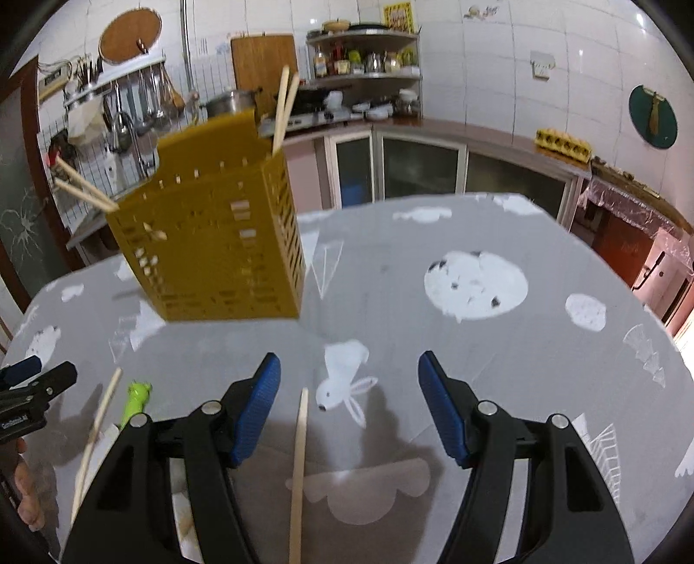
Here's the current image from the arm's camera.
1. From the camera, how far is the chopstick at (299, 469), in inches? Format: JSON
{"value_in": 5.0}
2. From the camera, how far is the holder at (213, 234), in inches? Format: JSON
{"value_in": 6.7}
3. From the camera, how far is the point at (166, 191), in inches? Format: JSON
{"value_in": 5.7}
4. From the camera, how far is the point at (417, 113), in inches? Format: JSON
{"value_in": 60.0}
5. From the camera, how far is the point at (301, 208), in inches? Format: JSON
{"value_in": 51.6}
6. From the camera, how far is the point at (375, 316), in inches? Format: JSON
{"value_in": 8.5}
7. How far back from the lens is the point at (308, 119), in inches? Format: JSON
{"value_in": 42.9}
